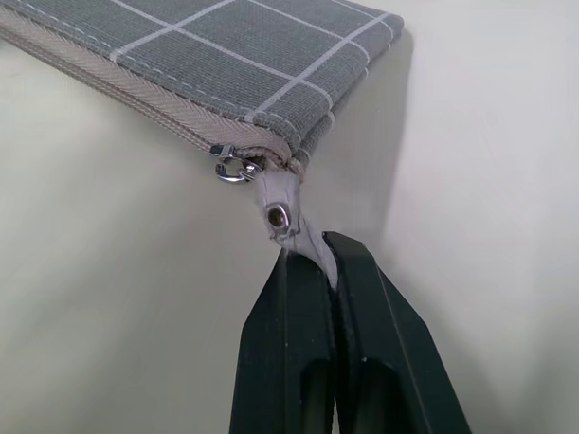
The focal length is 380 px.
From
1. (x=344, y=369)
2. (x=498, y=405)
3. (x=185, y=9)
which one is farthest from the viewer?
(x=185, y=9)

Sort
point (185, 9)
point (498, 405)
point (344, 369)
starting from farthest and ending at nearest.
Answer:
point (185, 9)
point (498, 405)
point (344, 369)

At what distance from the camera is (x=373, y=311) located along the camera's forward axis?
64 millimetres

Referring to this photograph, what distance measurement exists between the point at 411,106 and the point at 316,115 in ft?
0.245

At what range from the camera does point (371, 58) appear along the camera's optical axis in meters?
0.138

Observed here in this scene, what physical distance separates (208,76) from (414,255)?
0.078 m

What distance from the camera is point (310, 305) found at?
64 mm

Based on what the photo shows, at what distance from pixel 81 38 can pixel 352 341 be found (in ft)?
0.361

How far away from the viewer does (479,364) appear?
0.094m

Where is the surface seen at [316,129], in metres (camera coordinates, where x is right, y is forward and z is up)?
(0.007, 0.102, 0.024)

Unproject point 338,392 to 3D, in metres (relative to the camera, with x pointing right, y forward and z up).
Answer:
(0.009, 0.065, -0.031)

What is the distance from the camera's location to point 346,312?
64mm

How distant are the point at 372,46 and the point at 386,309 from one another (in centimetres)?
11.2

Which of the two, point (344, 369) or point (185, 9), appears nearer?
point (344, 369)

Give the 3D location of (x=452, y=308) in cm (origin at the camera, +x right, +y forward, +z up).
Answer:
(4.5, 10.3, -2.5)

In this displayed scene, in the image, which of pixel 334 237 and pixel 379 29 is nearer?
pixel 334 237

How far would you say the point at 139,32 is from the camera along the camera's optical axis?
10.8cm

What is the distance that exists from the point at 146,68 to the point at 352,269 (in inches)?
2.91

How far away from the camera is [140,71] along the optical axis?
9.6cm

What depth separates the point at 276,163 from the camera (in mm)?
90

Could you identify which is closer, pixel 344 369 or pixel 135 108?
pixel 344 369

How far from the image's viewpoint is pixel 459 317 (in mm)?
102
